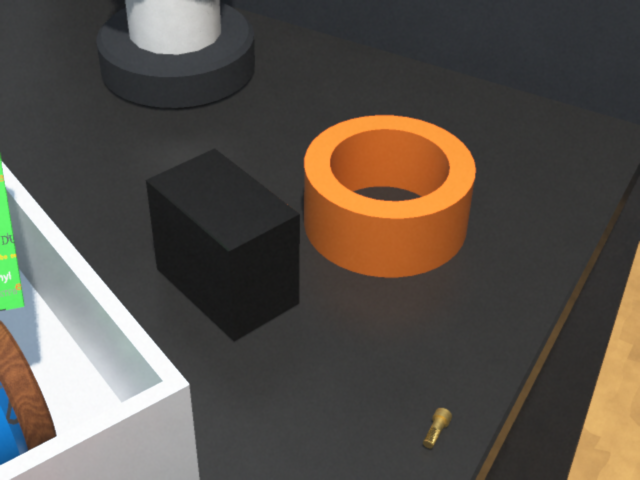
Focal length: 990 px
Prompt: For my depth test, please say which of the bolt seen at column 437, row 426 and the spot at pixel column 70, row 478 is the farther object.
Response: the bolt seen at column 437, row 426

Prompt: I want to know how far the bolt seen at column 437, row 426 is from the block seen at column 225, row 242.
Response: 14.9 centimeters

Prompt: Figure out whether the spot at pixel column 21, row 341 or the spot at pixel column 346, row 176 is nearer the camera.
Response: the spot at pixel column 21, row 341

